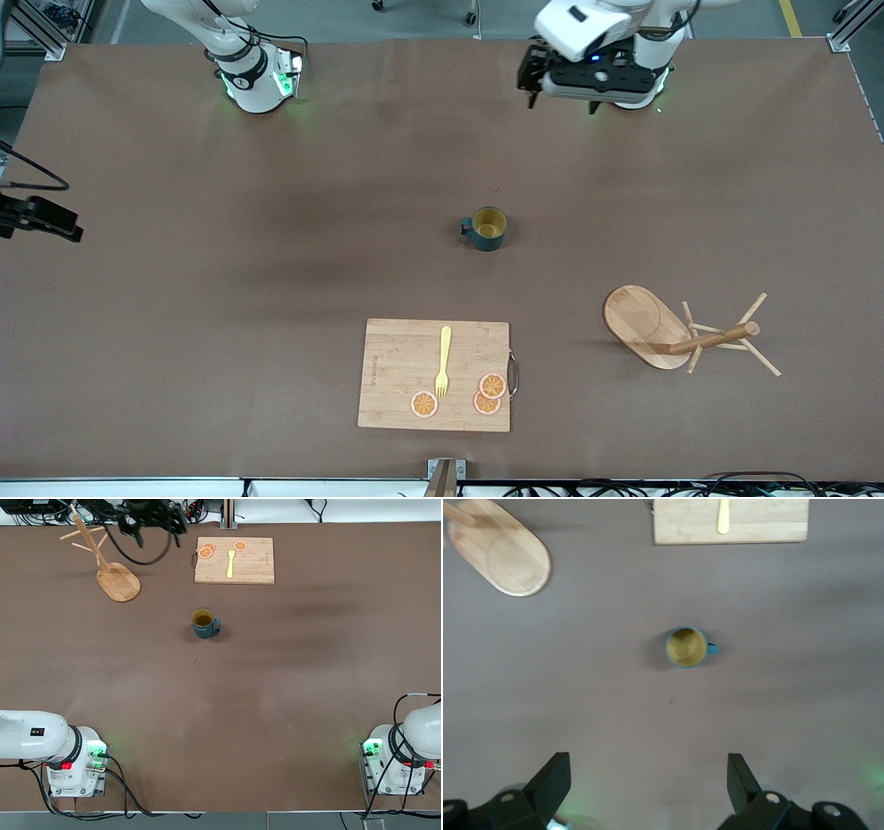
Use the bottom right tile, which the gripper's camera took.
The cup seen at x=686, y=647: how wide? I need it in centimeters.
Approximately 9.0 cm.
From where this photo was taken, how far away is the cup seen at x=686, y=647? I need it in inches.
Approximately 23.0 in.
